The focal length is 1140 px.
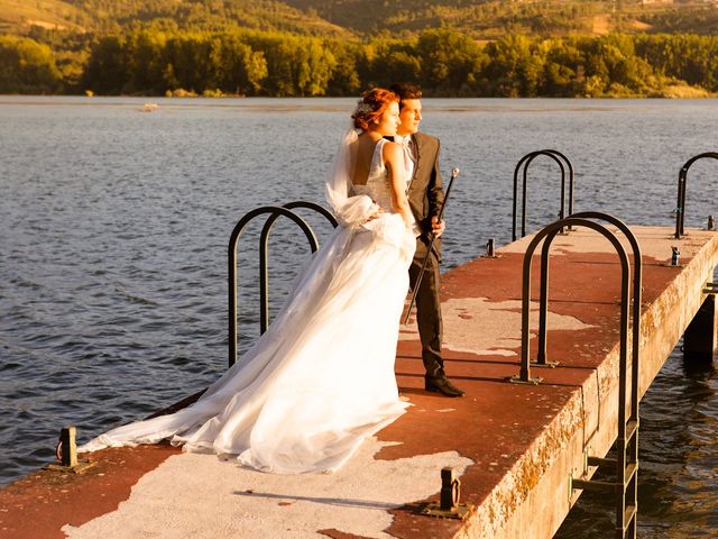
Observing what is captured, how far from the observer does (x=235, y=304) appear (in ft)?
29.5

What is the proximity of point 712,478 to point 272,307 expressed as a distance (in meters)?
9.52

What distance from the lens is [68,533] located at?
5.62m

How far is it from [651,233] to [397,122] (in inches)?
383

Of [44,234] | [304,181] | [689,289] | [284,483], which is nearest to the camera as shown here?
[284,483]

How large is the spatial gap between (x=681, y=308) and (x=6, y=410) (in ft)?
26.3

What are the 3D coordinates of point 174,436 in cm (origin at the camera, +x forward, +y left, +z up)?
(699, 113, -102)

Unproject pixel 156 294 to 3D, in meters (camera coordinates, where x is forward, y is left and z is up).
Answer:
(20.67, 3.68, -0.46)

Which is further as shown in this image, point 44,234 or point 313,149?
point 313,149

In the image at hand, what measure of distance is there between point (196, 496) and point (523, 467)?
6.44ft

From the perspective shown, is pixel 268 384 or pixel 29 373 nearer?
pixel 268 384

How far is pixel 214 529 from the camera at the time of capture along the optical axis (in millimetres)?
5629

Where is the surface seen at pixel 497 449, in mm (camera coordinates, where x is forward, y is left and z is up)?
(6906, -841, -1093)

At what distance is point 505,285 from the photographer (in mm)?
12383

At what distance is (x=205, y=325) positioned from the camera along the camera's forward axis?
18.0 meters

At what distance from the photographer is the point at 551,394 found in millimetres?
8086

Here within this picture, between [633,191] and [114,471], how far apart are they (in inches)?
1361

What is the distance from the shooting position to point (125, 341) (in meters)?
17.0

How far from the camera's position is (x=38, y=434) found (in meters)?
12.8

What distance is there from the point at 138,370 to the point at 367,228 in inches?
339

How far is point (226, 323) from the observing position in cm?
1816

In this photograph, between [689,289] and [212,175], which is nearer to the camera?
[689,289]

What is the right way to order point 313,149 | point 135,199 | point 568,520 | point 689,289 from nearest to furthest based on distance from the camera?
point 568,520 < point 689,289 < point 135,199 < point 313,149
